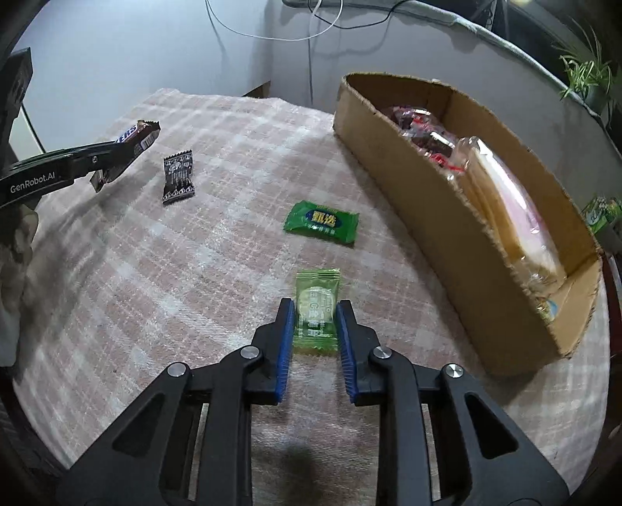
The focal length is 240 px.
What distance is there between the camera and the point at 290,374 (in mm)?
108

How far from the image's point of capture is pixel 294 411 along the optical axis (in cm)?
9.6

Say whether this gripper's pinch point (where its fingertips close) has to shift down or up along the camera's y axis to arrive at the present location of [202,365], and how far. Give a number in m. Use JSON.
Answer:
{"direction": "down", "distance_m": 0.026}

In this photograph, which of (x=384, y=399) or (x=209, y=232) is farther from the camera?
(x=209, y=232)

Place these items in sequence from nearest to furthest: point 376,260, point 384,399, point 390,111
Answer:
point 384,399 < point 376,260 < point 390,111

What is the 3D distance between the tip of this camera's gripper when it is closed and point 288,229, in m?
0.055

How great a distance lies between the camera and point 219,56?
37.5cm

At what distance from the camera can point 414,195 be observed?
0.441ft

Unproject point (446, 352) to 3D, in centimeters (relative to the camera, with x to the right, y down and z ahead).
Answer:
(8.0, 6.4, 11.6)

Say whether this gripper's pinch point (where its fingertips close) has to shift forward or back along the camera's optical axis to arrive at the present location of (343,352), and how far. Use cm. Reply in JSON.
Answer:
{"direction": "back", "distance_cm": 3.9}

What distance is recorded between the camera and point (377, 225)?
16.1 cm

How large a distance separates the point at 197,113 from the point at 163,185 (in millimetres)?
126

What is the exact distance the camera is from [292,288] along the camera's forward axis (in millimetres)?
134

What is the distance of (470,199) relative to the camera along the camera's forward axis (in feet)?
0.459

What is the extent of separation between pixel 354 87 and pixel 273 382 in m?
0.225

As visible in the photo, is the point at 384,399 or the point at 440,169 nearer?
the point at 384,399

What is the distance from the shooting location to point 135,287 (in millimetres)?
122

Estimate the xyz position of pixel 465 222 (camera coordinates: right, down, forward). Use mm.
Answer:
(73, -11, 98)

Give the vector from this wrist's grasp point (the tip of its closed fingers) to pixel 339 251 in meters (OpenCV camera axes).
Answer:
(0.015, -0.033, 0.019)

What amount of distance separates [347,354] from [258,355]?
3.3cm

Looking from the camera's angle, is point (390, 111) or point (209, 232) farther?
point (390, 111)

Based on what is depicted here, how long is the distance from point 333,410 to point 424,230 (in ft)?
0.382

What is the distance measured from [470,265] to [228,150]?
20.4 cm

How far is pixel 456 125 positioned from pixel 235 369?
1.039ft

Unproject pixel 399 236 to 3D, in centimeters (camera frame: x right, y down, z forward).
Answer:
(6.0, -0.6, 15.7)

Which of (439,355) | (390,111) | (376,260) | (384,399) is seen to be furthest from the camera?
(390,111)

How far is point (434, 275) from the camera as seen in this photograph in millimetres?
143
